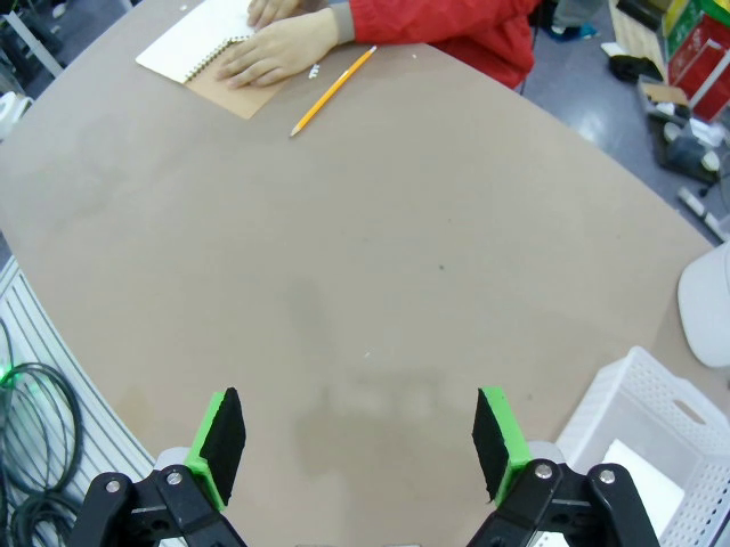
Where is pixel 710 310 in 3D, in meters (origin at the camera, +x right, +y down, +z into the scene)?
(0.354, 0.027, 0.318)

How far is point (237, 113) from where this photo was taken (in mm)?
477

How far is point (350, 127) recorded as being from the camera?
46.0 centimetres

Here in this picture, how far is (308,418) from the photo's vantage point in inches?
14.72

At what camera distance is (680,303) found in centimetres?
37.1

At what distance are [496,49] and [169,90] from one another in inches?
21.46

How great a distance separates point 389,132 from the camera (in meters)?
0.45

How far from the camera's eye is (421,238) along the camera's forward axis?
41.6cm

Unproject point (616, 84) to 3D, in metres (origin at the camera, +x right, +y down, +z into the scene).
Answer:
(1.183, -0.934, 1.533)

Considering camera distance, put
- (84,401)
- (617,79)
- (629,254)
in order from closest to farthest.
1. (629,254)
2. (84,401)
3. (617,79)

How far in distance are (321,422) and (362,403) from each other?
1.67 inches

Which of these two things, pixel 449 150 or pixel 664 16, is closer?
pixel 449 150

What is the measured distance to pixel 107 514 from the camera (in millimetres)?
73

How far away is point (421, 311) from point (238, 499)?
258mm

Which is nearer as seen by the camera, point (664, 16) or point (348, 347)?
point (348, 347)

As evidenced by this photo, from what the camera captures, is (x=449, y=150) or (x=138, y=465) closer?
(x=449, y=150)

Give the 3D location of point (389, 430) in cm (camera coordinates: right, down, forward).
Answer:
(2.3, 13.5, 36.7)

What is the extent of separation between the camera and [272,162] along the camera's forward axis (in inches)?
17.83

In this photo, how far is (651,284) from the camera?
387 millimetres

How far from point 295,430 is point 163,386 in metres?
0.15

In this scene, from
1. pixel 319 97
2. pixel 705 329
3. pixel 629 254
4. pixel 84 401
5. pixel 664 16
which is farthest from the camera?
pixel 664 16

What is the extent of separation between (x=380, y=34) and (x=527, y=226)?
0.998 feet

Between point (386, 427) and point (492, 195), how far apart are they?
263 millimetres
